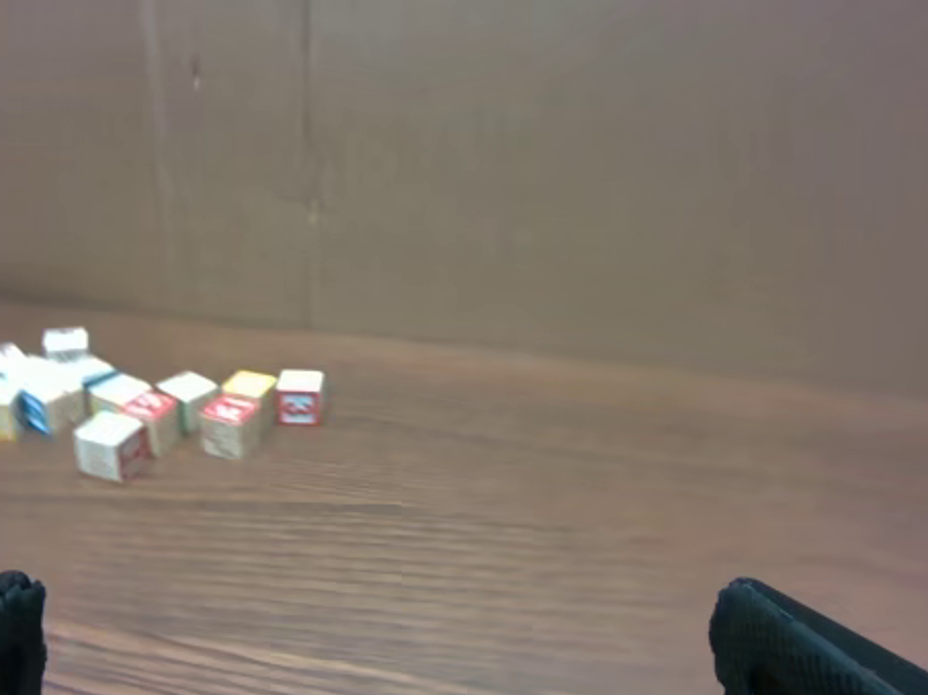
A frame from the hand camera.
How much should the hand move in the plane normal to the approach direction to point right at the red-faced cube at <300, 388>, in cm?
left: 7.0 and down: 14.0
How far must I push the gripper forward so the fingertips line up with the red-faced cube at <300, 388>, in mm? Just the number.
352
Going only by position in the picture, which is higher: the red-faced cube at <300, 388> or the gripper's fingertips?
the red-faced cube at <300, 388>
